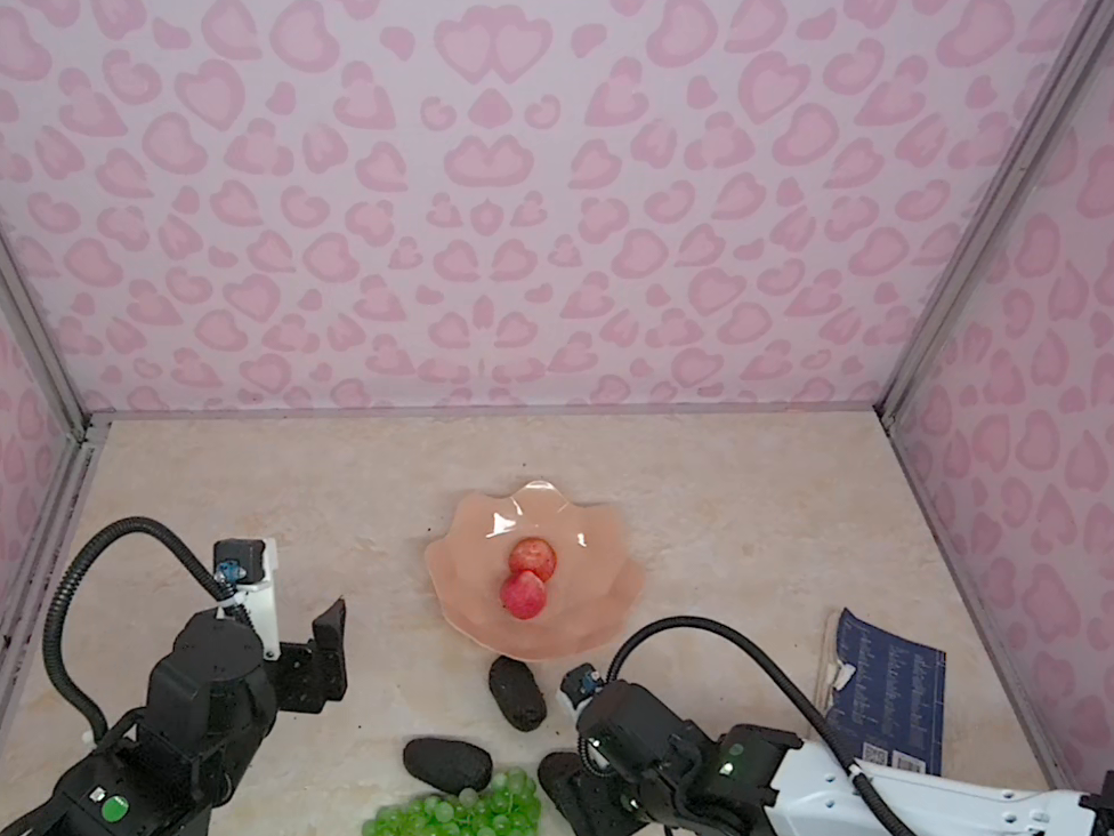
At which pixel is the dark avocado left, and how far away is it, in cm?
(451, 766), 85.6 cm
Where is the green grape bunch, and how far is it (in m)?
(499, 821), 0.808 m
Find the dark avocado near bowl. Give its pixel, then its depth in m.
(513, 685), 0.914 m
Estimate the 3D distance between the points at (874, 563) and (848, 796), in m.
0.60
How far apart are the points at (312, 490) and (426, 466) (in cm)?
16.0
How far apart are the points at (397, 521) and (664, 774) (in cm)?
54.8
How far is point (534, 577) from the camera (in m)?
1.00
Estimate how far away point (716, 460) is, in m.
1.19
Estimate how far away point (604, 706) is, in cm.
68.3
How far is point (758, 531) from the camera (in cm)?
109.7
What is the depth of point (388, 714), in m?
0.95
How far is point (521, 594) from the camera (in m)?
0.97
